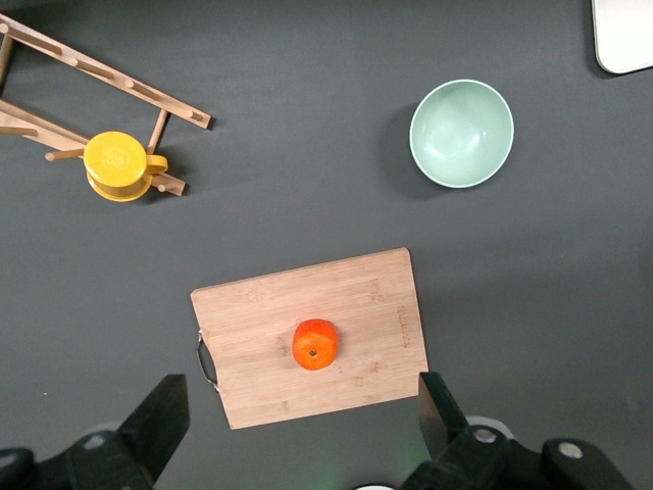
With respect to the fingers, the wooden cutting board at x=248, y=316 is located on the left.
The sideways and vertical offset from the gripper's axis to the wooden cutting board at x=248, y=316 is 11.3 cm left and 7.7 cm down.
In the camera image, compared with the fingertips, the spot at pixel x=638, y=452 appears lower.
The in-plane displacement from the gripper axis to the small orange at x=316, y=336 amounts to 0.8 cm left and 9.2 cm down.
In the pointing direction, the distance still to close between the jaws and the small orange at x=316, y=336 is 38.0 cm.
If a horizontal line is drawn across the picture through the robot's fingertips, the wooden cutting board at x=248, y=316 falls above it.
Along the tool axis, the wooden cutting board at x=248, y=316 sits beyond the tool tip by 42.7 cm.
